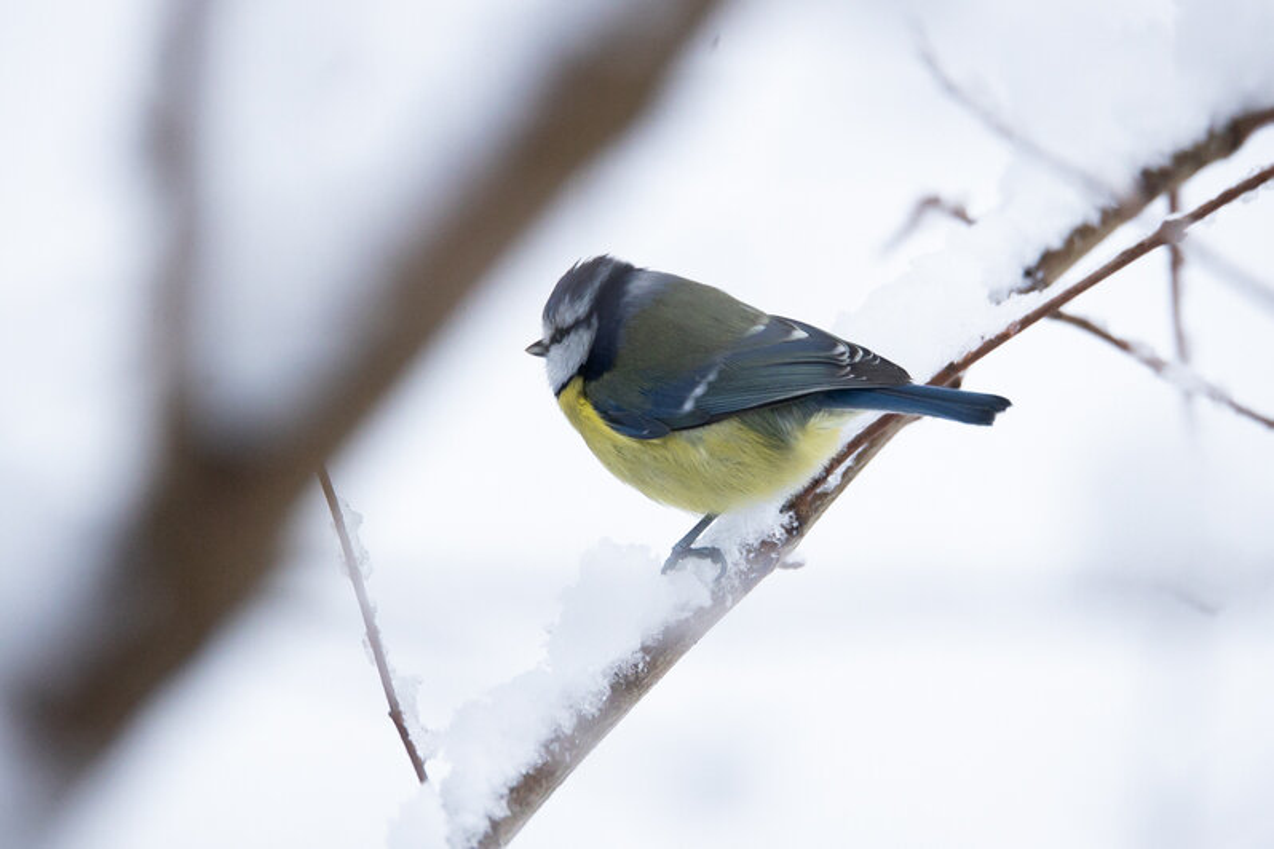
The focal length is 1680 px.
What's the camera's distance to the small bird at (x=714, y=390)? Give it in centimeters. 38.6 cm
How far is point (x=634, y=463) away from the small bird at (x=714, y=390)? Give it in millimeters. 25 mm
